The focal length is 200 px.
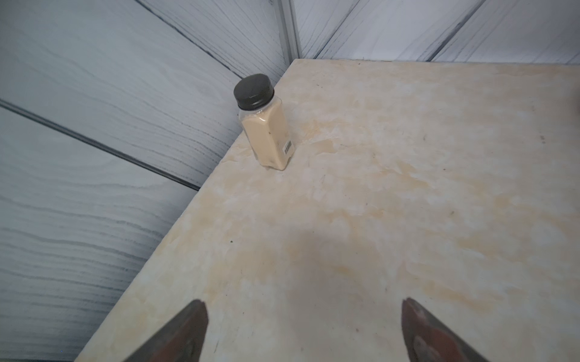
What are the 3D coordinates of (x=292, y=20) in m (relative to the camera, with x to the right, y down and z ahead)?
(-0.009, -0.305, 0.385)

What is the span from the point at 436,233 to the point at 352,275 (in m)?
0.096

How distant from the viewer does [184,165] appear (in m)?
0.302

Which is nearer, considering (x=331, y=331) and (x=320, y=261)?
(x=331, y=331)

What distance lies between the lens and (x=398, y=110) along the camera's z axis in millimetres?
315

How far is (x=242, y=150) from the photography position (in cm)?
32.8

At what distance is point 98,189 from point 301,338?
0.250 m

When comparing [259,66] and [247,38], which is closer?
[247,38]

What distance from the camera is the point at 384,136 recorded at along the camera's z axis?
0.291 meters

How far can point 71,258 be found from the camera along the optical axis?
20.2cm

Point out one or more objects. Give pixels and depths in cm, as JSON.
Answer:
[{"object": "spice bottle", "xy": [265, 125], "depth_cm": 22.3}]

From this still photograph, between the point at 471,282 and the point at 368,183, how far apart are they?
0.428ft

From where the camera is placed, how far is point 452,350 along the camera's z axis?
62 millimetres

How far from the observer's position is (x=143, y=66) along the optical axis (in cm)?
23.8

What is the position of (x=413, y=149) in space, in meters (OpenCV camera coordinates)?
(0.155, -0.053, 0.270)

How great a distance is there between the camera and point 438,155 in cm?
25.8

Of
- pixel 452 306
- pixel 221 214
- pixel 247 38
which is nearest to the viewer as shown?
pixel 452 306

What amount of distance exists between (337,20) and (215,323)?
0.468 m
